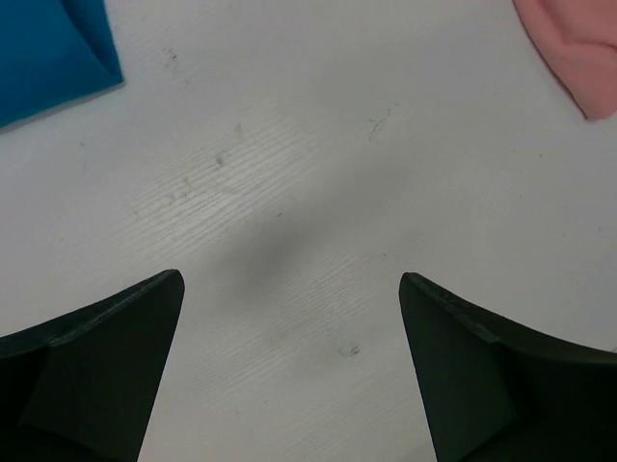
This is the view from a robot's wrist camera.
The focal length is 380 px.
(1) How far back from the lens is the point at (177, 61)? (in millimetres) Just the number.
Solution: 283
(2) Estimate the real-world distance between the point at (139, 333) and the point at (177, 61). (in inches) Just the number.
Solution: 9.5
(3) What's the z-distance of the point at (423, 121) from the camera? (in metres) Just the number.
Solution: 0.307
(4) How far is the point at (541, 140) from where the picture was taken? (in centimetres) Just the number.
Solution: 31.9
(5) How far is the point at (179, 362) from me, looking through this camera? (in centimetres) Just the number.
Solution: 29.9
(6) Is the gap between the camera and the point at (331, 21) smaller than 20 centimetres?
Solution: No.
